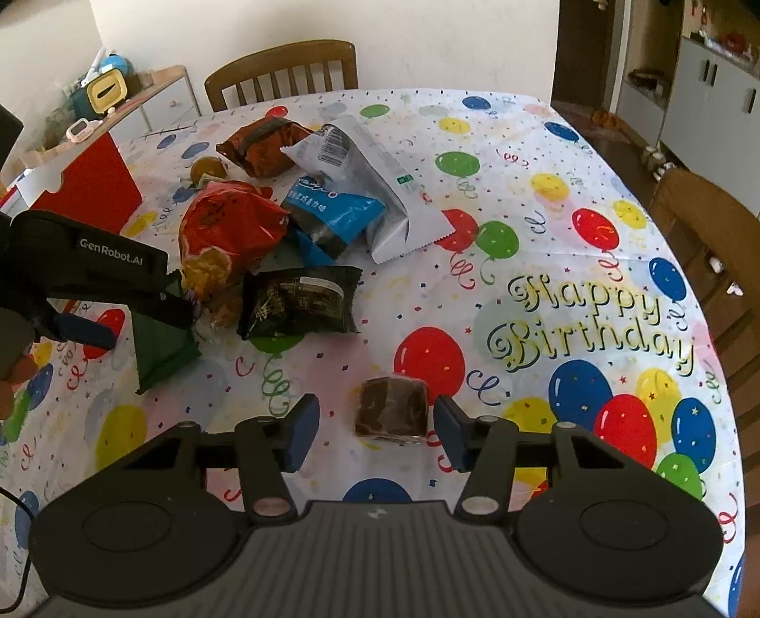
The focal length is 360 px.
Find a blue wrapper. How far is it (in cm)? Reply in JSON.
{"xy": [326, 219], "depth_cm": 21.9}
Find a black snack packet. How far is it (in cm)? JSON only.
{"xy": [291, 301], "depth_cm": 19.1}
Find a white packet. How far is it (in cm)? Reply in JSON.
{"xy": [341, 155], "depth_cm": 23.3}
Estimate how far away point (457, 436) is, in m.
0.092
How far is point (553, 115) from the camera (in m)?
0.380
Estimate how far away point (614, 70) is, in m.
1.670
